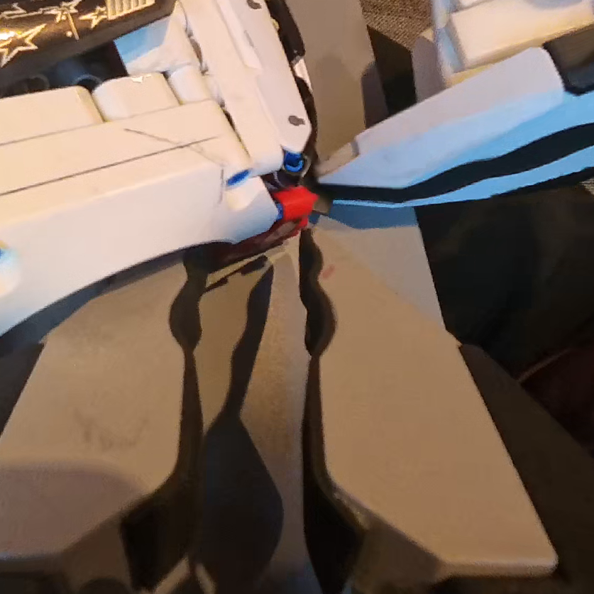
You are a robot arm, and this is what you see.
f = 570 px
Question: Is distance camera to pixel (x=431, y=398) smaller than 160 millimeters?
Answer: yep

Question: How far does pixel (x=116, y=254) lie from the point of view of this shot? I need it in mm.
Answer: 99 millimeters

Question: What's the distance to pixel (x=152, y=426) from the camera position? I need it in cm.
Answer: 7.9 centimeters

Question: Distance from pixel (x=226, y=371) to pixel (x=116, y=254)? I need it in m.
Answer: 0.058 meters

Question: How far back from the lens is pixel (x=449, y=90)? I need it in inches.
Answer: 5.8 inches

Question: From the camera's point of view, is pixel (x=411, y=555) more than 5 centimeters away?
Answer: yep

